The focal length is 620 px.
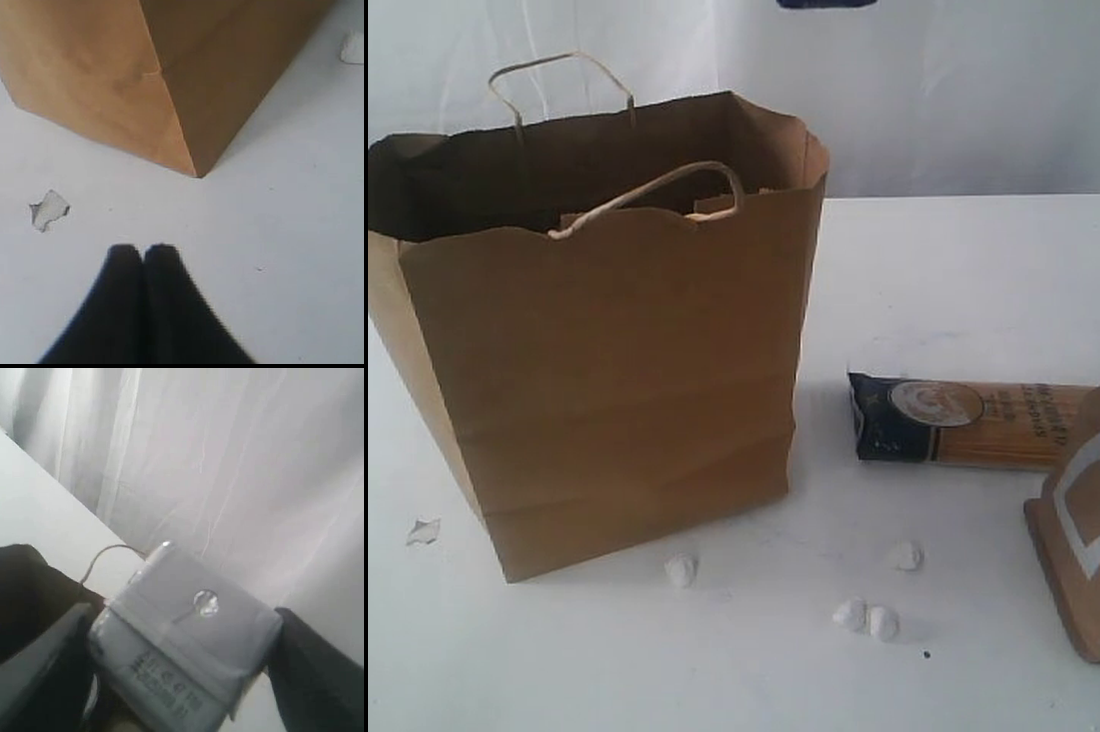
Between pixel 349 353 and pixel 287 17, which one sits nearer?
pixel 349 353

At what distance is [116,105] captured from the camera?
0.295 meters

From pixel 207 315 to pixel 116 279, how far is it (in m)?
0.018

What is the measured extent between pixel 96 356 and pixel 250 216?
0.702 feet

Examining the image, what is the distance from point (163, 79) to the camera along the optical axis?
260mm

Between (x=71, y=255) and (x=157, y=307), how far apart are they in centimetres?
20.7

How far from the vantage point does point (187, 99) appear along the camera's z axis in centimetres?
27.9

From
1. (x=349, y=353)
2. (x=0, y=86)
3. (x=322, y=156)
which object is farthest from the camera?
(x=0, y=86)

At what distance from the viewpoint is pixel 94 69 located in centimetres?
28.2

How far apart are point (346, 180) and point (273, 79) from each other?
75mm

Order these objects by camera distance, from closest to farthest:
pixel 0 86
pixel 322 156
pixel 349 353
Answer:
pixel 349 353, pixel 322 156, pixel 0 86

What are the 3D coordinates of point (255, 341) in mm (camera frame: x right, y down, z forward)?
(28, 61, 251)

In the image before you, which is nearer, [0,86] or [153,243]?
[153,243]

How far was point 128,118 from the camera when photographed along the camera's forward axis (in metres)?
0.298

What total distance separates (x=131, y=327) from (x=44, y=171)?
255 millimetres

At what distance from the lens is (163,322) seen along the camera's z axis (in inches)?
3.52

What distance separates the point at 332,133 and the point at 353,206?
4.6 cm

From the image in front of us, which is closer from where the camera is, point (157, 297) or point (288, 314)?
point (157, 297)

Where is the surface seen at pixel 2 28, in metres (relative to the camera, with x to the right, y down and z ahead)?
(-0.090, -0.077, 0.300)

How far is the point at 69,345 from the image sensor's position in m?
0.083

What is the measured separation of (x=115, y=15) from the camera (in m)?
0.245

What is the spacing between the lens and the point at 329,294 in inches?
10.19

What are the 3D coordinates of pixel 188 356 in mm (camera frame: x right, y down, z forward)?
(1, 22, 81)
